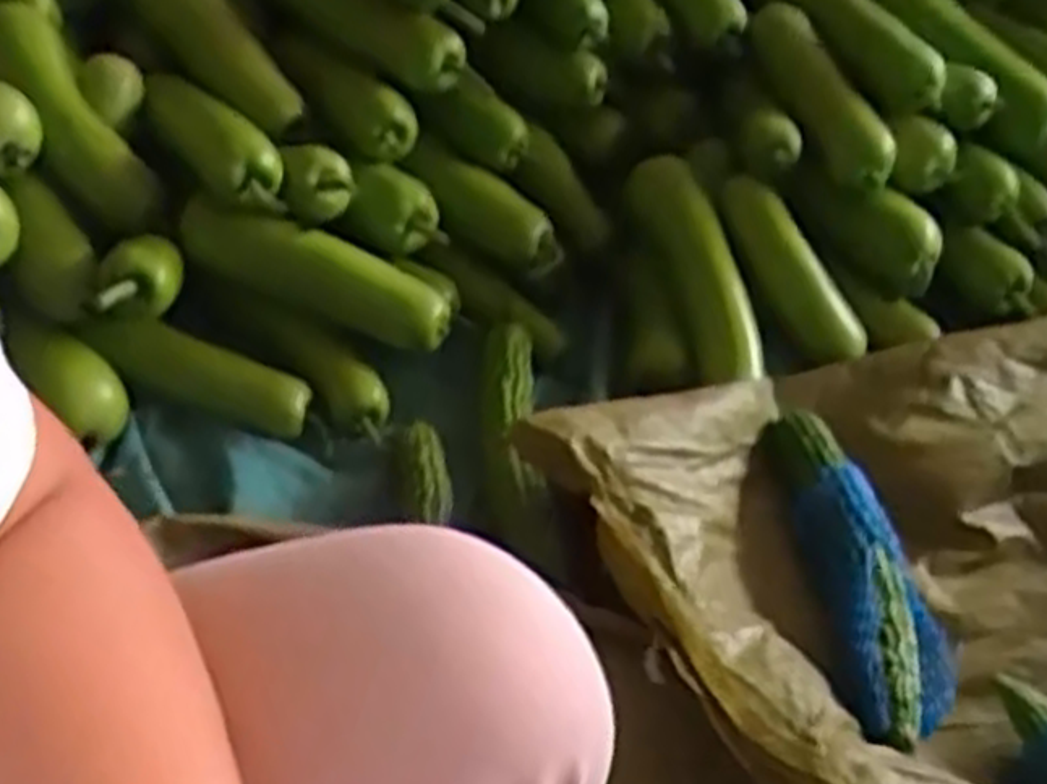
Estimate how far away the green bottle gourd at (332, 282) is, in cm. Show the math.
Opposite edges: (181, 214), (450, 325)
True span ~ 24.5 cm
Apparent span = sqrt((450 - 181)**2 + (325 - 214)**2) = 291 px
Focal length ~ 1180 px
Depth = focal length * true span / apparent span = 1180 * 24.5 / 291 = 99.3 cm
